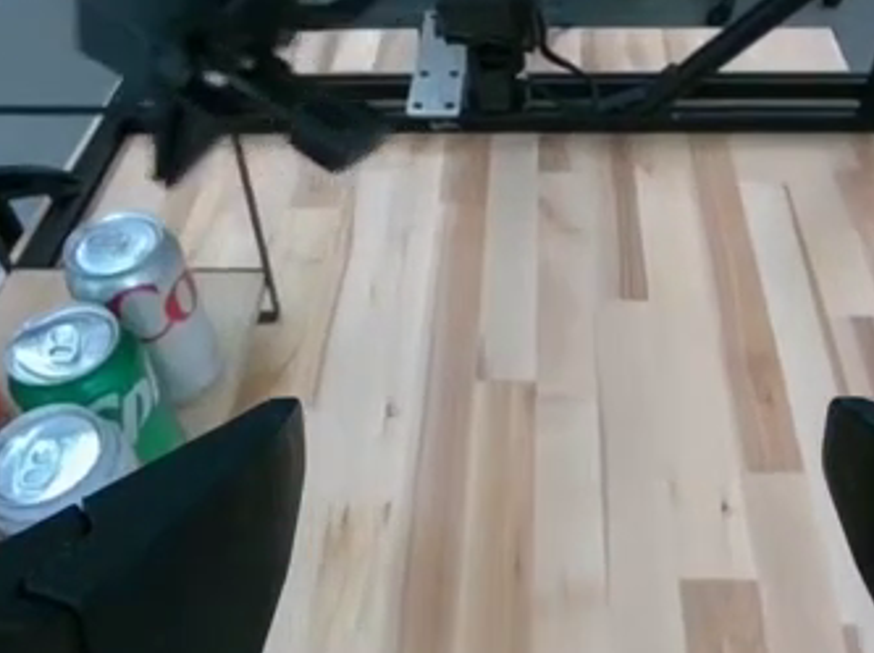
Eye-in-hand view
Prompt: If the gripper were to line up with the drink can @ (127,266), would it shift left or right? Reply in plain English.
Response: In this image, the drink can @ (127,266) sits on the gripper's left.

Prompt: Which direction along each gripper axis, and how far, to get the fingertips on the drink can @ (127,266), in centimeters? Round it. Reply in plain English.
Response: The TCP reaches the drink can @ (127,266) after a tool-frame translation of 21 cm to the left, 9 cm down and 35 cm forward.

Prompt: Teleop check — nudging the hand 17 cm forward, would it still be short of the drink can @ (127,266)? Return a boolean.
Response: true

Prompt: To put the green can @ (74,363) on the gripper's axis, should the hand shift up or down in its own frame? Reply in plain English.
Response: For pointing at the green can @ (74,363), the required vertical shift in the gripper's frame is down.

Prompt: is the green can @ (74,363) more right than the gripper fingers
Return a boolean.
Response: false

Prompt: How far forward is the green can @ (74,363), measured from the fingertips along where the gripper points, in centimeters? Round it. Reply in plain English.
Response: The approach depth from the fingertips to the green can @ (74,363) is about 28 cm.

